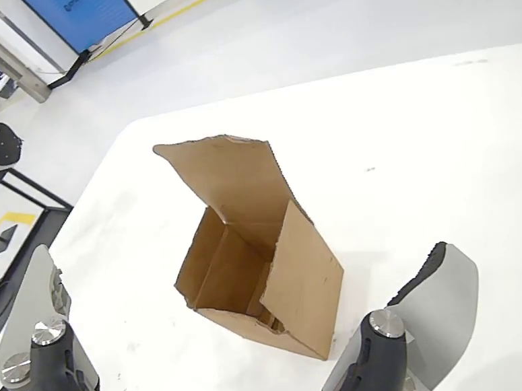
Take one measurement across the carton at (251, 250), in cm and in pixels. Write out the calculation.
Physical span ≈ 11.1 cm
Opposite edges: (183, 261), (324, 239)
Apparent span = √((324 − 183)² + (261 − 239)²) = 143 px
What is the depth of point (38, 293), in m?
0.102
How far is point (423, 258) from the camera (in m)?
0.252
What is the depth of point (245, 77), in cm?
179.5
